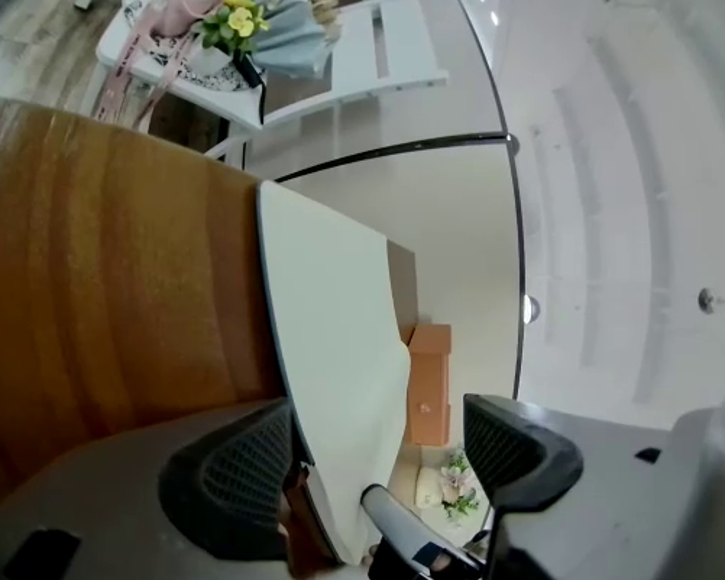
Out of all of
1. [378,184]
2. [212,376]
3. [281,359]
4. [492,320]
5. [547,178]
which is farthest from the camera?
[547,178]

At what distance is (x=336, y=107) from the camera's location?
0.56 meters

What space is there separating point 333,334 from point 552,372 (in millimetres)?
4596

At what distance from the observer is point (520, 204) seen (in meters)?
0.43

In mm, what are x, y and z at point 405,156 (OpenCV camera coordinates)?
(107, -346, 505)

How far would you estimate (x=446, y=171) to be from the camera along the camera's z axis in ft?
1.56

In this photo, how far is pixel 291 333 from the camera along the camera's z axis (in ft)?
0.34

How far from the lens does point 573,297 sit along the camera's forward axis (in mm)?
2969

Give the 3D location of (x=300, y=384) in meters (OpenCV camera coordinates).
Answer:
(-0.032, 0.048, 0.104)

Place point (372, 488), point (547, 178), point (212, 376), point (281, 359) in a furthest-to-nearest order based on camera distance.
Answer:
point (547, 178)
point (372, 488)
point (281, 359)
point (212, 376)

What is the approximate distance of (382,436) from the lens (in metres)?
0.20

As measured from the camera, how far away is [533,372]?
320.7 cm

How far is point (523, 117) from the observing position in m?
3.04

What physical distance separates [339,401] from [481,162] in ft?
1.90

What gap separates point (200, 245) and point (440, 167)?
1.842 feet

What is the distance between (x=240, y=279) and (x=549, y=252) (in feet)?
17.33

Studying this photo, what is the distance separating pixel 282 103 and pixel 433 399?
0.75 m

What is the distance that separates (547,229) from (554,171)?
1.19 meters

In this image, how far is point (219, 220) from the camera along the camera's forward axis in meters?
0.08

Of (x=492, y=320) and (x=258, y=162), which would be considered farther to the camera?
(x=258, y=162)

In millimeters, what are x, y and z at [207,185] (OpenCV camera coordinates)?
(-59, -39, 70)

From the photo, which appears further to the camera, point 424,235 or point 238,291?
point 424,235

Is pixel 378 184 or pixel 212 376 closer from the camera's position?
pixel 212 376
